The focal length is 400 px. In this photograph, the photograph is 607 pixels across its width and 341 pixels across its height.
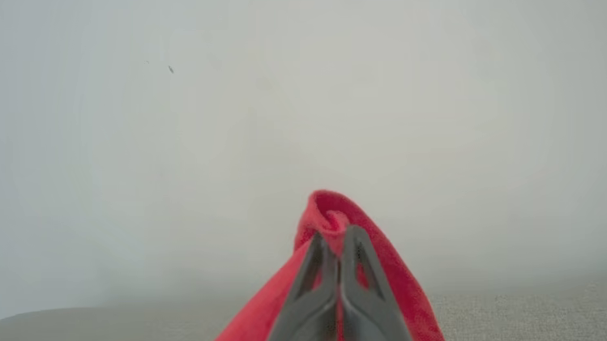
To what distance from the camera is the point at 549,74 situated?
0.377m

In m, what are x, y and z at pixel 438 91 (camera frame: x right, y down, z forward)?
(0.143, -0.083, 0.420)

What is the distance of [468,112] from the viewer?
0.416m

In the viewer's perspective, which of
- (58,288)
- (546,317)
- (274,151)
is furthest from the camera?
(58,288)

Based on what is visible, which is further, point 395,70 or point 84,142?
point 84,142

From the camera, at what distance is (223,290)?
0.637 meters

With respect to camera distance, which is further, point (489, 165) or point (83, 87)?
point (83, 87)

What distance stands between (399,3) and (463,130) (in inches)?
5.62

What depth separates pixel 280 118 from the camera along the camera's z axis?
497 mm

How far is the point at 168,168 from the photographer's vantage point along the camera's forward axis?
0.586m

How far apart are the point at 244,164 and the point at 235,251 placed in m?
0.144

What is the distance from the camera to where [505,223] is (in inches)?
17.24

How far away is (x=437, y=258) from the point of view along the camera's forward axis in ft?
1.588

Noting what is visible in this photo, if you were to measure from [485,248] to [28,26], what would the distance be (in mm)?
656

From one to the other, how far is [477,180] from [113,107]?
48.2 cm

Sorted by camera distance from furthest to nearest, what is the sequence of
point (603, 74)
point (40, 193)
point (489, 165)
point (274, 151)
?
point (40, 193) > point (274, 151) > point (489, 165) > point (603, 74)

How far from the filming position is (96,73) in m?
0.572

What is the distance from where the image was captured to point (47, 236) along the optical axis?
2.419 ft

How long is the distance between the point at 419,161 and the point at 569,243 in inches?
7.81

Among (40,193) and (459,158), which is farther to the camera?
(40,193)

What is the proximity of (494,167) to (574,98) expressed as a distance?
0.331 ft

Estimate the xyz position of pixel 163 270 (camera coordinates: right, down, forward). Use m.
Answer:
(-0.230, 0.167, 0.668)

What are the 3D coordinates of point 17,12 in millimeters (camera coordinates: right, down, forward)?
(-370, -203, 584)
